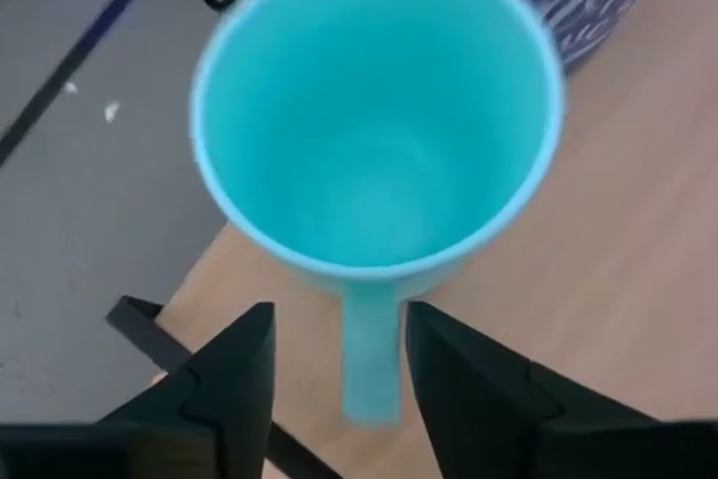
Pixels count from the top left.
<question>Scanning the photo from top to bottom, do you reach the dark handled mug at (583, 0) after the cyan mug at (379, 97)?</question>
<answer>no</answer>
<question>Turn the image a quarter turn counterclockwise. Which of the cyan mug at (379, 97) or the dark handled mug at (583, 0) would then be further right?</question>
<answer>the cyan mug</answer>
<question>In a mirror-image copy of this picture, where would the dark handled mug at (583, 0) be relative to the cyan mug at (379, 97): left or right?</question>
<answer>left</answer>
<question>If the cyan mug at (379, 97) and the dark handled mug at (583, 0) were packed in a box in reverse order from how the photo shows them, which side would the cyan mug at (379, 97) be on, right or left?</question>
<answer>right</answer>
